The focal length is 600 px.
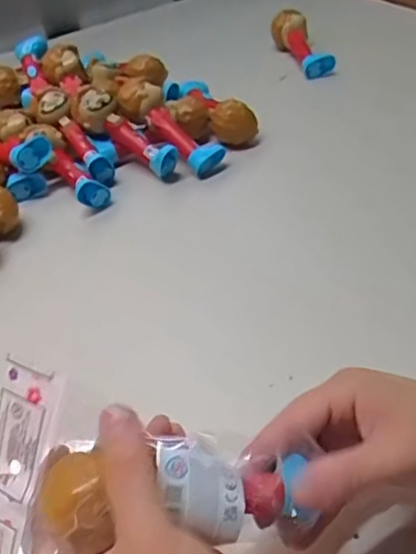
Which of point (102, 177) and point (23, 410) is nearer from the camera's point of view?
point (23, 410)

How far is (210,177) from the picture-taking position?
2.054 ft

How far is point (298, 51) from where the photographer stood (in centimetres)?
79.1

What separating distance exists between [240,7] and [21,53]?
38.2cm

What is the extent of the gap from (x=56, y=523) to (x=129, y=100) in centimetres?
47.7

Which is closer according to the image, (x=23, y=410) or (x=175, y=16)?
(x=23, y=410)

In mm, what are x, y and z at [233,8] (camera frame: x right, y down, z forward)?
(42, -410, 970)

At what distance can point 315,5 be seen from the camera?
1.00 m

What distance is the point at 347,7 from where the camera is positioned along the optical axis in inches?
37.99

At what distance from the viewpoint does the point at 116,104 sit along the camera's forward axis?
626 mm

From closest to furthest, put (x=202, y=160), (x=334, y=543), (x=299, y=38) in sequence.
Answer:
(x=334, y=543) → (x=202, y=160) → (x=299, y=38)

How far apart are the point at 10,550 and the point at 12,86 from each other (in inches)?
23.94

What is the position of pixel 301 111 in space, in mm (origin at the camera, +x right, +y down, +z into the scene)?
(107, -184, 690)

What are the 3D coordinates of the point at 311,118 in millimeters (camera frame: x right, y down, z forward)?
(119, -178, 694)

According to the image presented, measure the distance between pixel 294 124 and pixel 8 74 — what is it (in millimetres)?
341

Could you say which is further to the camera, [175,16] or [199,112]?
[175,16]

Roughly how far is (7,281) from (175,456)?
366 millimetres

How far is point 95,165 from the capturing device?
607 millimetres

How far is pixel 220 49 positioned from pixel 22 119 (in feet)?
1.39

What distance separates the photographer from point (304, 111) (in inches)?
27.31

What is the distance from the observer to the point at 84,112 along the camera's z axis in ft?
2.06

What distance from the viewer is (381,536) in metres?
0.32

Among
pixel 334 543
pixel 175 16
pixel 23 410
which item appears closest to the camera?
pixel 23 410
